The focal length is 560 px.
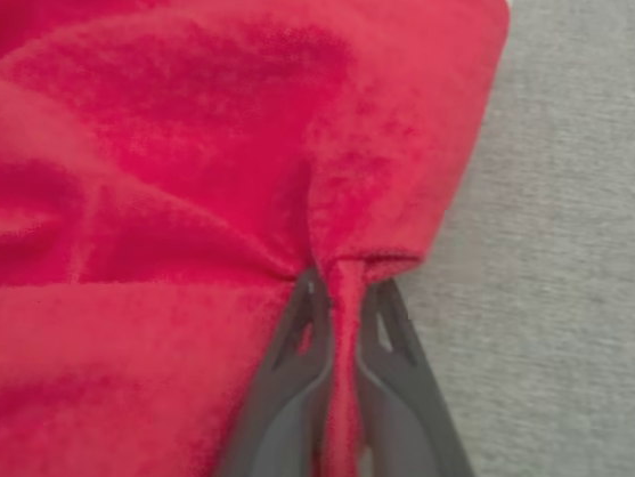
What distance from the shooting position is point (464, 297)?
11.4 cm

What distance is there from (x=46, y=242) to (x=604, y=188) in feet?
0.41

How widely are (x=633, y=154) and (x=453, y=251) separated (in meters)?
0.06

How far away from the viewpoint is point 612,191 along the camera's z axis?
0.13m

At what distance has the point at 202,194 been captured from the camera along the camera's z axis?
0.12 m

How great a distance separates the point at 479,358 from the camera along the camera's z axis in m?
0.11

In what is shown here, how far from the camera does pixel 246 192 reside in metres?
0.12

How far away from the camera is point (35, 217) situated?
112 millimetres

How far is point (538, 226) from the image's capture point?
0.12 metres

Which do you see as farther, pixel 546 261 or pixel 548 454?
pixel 546 261

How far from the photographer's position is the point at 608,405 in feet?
0.34

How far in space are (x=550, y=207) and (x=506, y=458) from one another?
0.191ft

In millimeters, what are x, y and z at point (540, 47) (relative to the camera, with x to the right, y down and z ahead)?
(65, -56, 161)

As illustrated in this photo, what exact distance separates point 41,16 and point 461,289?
12.6 cm

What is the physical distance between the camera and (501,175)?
0.435 ft

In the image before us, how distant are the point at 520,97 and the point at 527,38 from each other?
0.091 ft

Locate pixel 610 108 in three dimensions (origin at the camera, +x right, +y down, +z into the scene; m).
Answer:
(0.079, -0.035, 0.147)

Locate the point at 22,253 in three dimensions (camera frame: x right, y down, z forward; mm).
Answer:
(-57, 3, 110)

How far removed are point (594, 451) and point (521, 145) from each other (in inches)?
2.87
